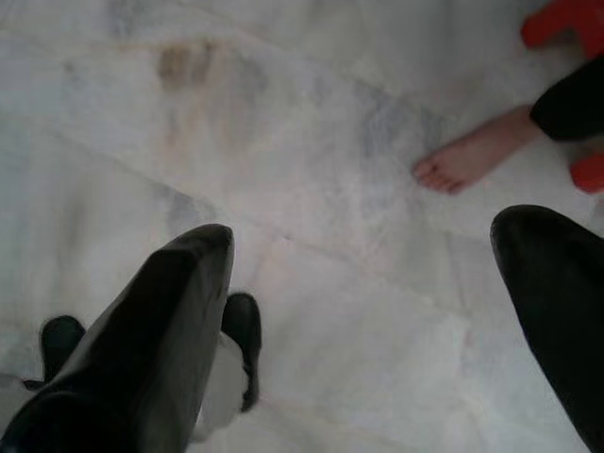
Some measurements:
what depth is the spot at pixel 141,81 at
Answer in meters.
Approximately 0.688 m.
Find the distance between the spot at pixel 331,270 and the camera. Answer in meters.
Approximately 0.667 m.
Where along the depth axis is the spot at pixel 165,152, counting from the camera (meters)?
Approximately 0.675 m.
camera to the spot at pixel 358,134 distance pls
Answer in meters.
Approximately 0.691 m.
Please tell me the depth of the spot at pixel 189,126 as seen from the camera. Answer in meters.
Approximately 0.681 m.
